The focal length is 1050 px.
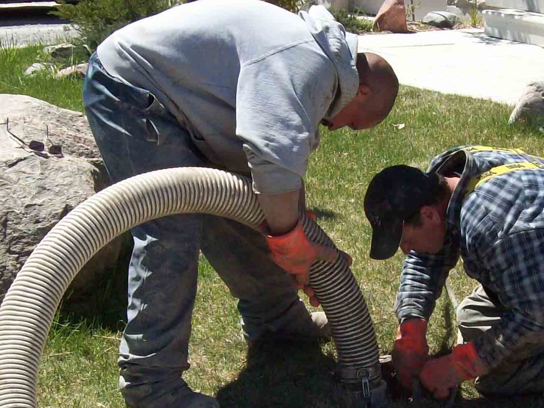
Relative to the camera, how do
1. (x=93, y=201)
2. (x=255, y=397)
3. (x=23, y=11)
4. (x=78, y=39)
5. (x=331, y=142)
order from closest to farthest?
(x=93, y=201) → (x=255, y=397) → (x=331, y=142) → (x=78, y=39) → (x=23, y=11)

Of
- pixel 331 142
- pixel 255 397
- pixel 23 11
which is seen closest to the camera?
pixel 255 397

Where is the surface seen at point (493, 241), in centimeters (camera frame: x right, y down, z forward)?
(75, 13, 350)

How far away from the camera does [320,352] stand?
173 inches

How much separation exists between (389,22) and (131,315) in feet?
31.2

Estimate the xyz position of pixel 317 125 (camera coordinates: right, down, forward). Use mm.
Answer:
(150, -259, 3476)

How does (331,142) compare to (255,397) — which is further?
(331,142)

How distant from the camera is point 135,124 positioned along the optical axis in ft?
12.2

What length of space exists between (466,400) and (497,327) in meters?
0.49

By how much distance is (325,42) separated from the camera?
3419 mm

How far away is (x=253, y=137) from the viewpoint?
3.22 metres

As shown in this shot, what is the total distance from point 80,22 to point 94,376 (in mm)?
6204

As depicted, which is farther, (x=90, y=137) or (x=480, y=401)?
(x=90, y=137)

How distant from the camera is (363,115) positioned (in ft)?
11.9

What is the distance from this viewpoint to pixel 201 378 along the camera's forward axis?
419 centimetres

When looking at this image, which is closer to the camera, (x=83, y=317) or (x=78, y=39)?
(x=83, y=317)

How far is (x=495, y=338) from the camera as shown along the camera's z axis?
3588 mm

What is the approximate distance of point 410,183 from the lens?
3.63m

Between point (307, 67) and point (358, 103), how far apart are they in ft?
1.07

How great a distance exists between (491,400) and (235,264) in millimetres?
1160

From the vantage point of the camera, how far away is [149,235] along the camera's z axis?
3.72 metres

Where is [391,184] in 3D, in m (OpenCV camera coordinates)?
(0.41, -0.07, 3.63)

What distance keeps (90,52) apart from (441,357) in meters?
6.68
